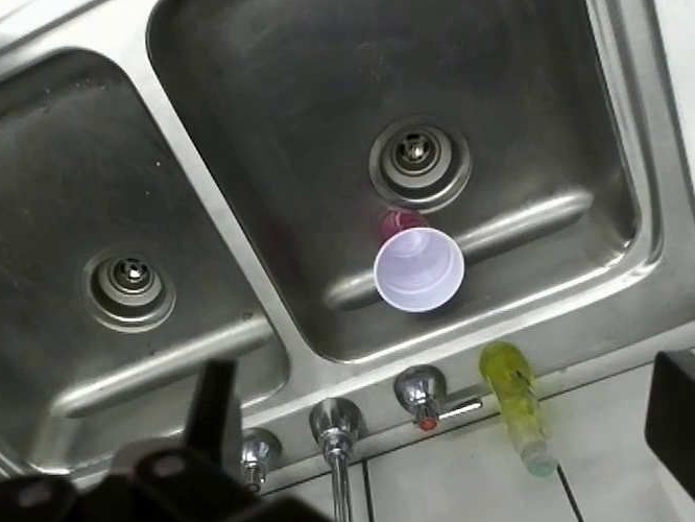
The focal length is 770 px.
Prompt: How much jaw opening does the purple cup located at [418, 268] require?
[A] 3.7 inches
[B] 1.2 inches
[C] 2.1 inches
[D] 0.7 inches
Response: A

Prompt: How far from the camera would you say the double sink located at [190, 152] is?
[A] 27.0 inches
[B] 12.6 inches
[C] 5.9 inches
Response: A

